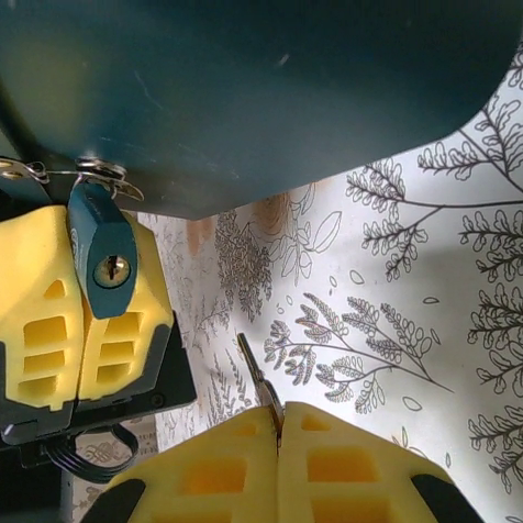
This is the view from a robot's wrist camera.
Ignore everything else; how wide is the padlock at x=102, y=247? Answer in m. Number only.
0.015
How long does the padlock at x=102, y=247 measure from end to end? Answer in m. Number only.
0.032
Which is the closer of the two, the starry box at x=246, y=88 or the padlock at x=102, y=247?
starry box
